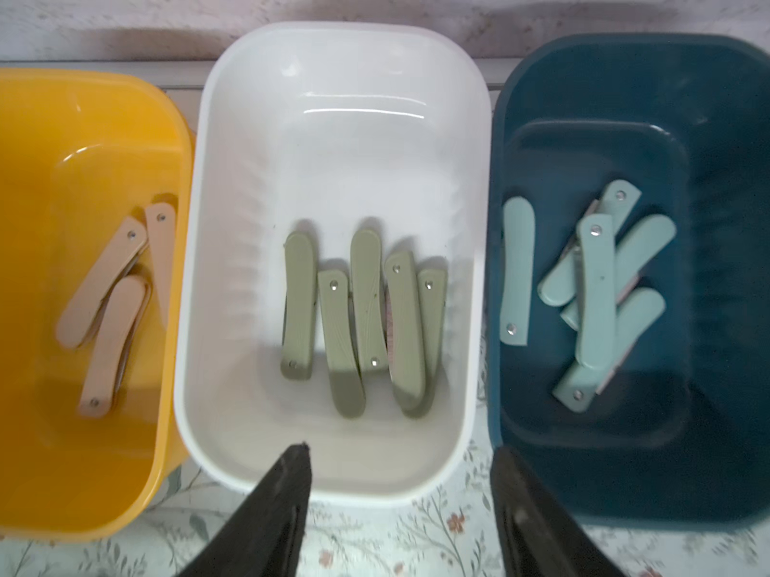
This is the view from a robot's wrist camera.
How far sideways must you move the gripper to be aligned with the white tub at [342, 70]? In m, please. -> Approximately 0.04 meters left.
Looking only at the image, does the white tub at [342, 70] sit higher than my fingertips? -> Yes.
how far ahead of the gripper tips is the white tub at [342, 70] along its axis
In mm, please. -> Something like 183 millimeters.
